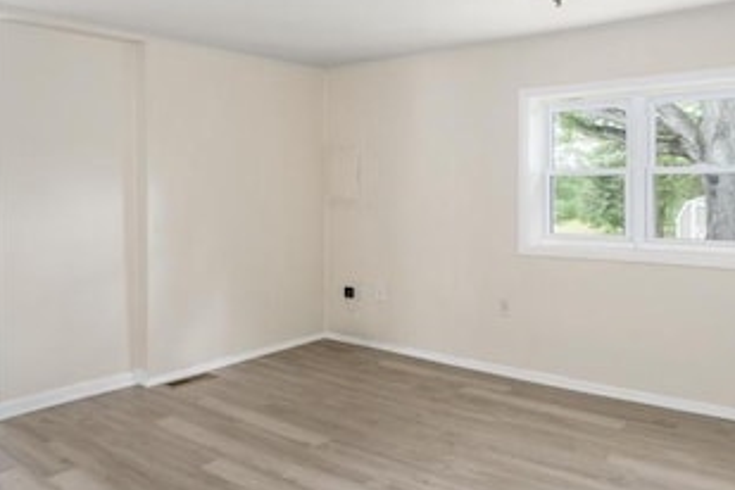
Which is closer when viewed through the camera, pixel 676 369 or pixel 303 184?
pixel 676 369

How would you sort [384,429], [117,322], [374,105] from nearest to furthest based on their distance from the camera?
1. [384,429]
2. [117,322]
3. [374,105]

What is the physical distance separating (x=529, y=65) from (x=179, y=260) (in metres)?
2.85

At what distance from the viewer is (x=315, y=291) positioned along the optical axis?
5.68 metres

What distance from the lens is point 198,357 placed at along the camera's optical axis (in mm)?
4768

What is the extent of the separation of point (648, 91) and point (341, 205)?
2663 millimetres

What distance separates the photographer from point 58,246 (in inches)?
161

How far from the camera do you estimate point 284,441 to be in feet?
11.4

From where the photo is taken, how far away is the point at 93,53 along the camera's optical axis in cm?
415

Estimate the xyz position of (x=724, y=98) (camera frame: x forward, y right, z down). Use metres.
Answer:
(3.71, 2.13, -0.88)

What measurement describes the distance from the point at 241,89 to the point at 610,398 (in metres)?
3.47

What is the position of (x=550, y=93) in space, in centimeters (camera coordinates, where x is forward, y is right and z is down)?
(431, 126, -105)

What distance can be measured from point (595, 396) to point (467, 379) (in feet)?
2.83

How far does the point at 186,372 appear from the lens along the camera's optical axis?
468cm

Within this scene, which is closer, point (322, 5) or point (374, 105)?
point (322, 5)

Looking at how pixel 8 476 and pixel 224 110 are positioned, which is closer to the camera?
pixel 8 476

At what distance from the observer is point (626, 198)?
4093 mm

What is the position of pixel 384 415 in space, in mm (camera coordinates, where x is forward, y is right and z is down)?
(3859, 103, 1002)

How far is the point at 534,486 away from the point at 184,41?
3.64m

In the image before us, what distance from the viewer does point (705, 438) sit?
136 inches

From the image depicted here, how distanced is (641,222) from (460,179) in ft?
4.39

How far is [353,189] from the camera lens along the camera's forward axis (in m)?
5.44

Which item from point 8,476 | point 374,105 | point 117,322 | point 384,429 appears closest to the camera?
point 8,476
